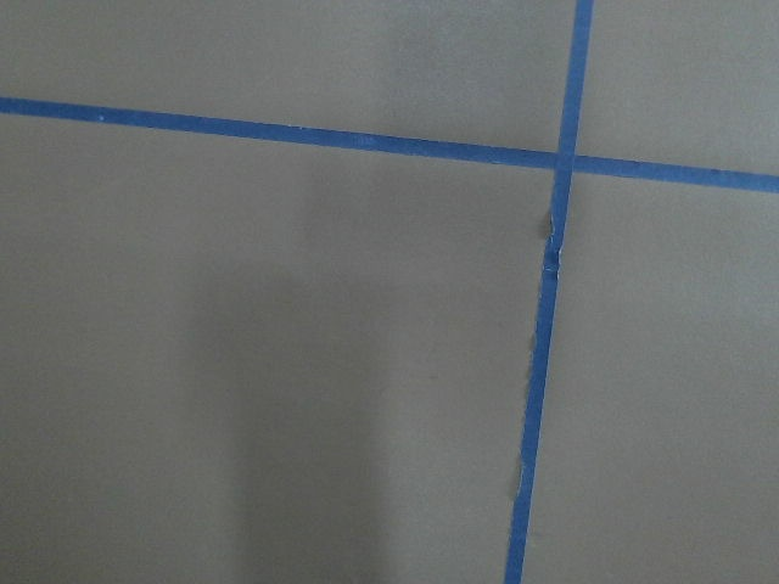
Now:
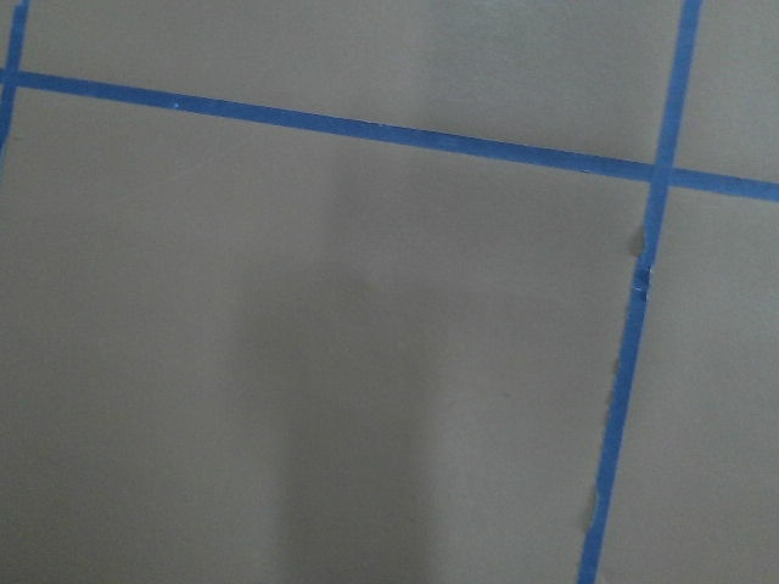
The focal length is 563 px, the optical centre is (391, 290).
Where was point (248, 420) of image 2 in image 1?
[191, 418]
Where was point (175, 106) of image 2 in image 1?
[100, 119]
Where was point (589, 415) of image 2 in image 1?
[512, 390]
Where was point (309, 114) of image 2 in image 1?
[231, 121]
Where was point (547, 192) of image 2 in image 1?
[460, 184]
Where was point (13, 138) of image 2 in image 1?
out of view
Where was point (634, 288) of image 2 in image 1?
[545, 269]
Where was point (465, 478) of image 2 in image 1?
[401, 458]
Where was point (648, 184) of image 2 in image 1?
[553, 171]
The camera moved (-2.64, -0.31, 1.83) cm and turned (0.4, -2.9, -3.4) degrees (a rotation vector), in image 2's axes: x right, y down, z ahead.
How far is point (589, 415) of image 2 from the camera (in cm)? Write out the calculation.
Match in image 1: (512, 390)
Lens distortion: small
Without the rotation = (512, 390) rotated by (-0.4, 2.9, 3.4) degrees = (536, 403)
Disparity in x = 536 − 589 = -53 px
Pixels from centre = 536 − 391 = 145 px
Depth = (focal length × move right − pixels from centre × move ahead) / disparity = (563 × (-2.64) − 145 × 1.83) / (-53) = (-1486.32 − 265.35) / (-53) = -1751.67 / (-53) = 33.1 cm
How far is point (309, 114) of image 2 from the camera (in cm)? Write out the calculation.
Match in image 1: (231, 121)
Lens distortion: small
Without the rotation = (231, 121) rotated by (-0.4, 2.9, 3.4) degrees = (272, 119)
Disparity in x = 272 − 309 = -37 px
Pixels from centre = 272 − 391 = -119 px
Depth = (focal length × move right − pixels from centre × move ahead) / disparity = (563 × (-2.64) − (-119) × 1.83) / (-37) = (-1486.32 − (-217.77)) / (-37) = -1268.55 / (-37) = 34.3 cm
